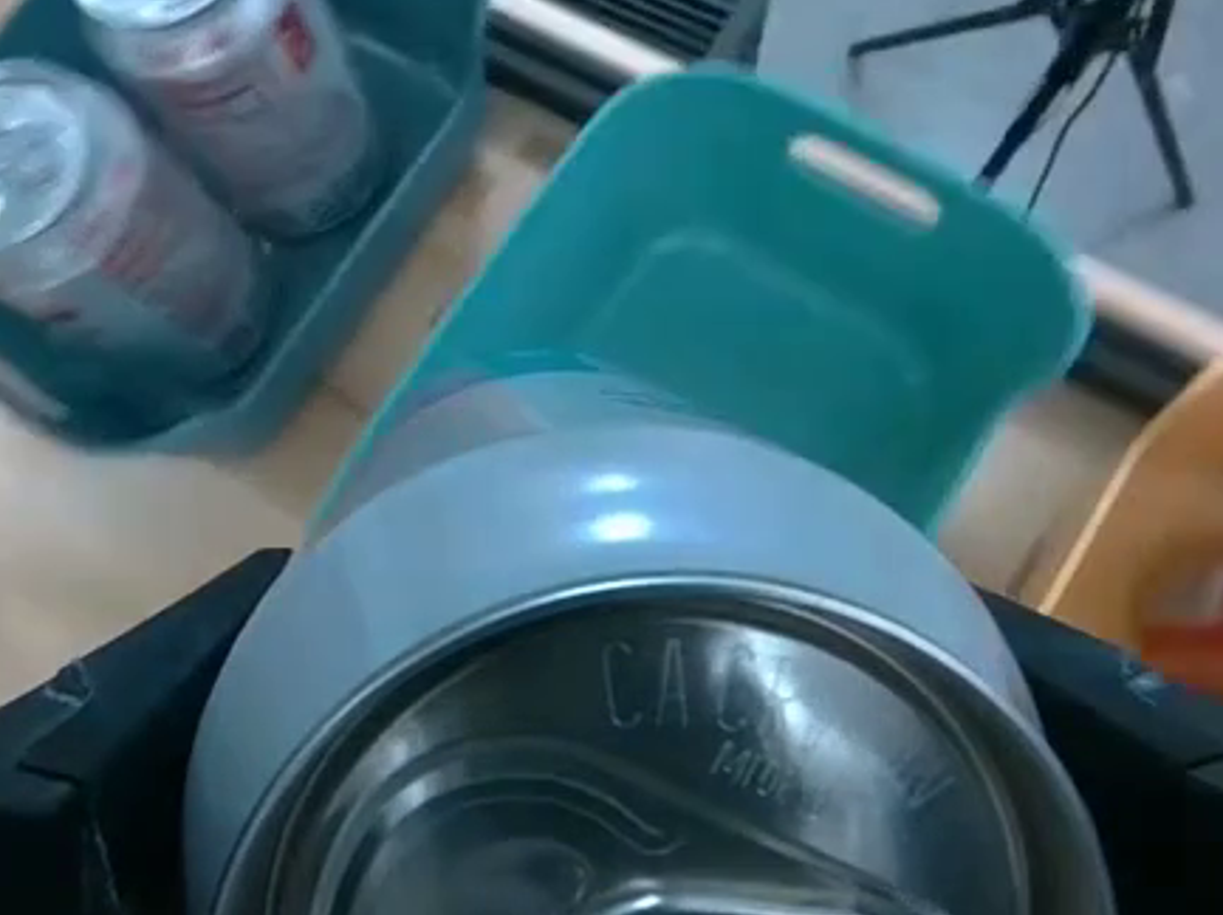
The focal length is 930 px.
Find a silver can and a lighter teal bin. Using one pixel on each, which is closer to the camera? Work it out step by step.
Silver can: pixel (204, 7), depth ~ 24.6 cm
Lighter teal bin: pixel (749, 258), depth ~ 32.3 cm
Compare the depths: 24.6 < 32.3
Closer to the camera: silver can
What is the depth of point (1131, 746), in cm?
6.2
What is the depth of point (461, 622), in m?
0.061
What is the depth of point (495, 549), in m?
0.066
